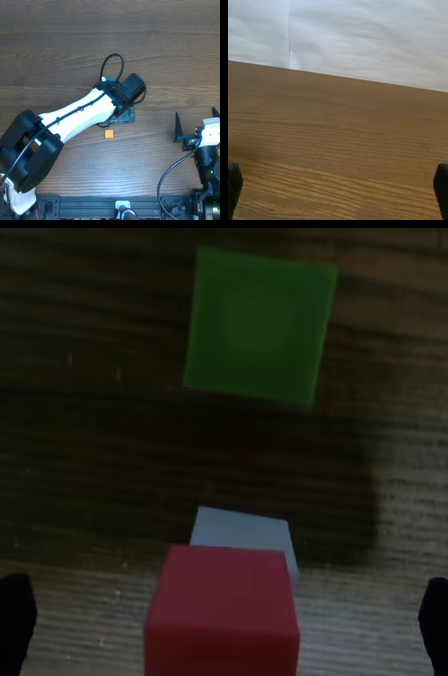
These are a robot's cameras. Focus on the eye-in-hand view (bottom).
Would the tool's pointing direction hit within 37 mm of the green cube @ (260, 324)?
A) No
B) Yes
A
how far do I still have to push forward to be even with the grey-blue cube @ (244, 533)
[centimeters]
1.9 cm.
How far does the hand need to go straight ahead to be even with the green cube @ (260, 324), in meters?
0.009 m.
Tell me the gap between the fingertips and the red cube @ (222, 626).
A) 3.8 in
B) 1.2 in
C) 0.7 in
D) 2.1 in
B
